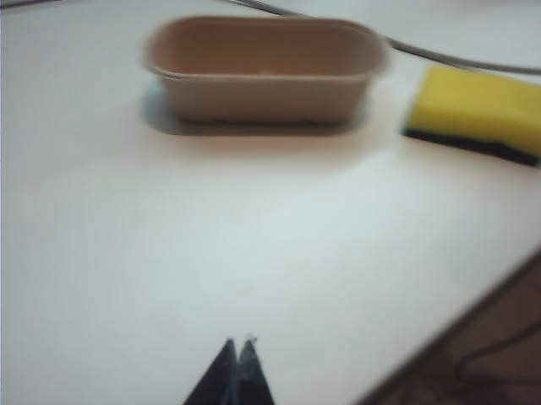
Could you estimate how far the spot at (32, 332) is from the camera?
Maybe 182 mm.

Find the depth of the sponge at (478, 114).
That's 273 mm.

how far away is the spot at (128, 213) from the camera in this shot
It's 237 mm away.

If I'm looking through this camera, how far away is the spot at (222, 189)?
It's roughly 254 mm from the lens.

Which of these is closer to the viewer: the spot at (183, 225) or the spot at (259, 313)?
Looks like the spot at (259, 313).

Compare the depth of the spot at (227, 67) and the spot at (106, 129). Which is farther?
The spot at (227, 67), by depth.

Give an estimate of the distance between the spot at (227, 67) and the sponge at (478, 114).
It comes to 209 mm.

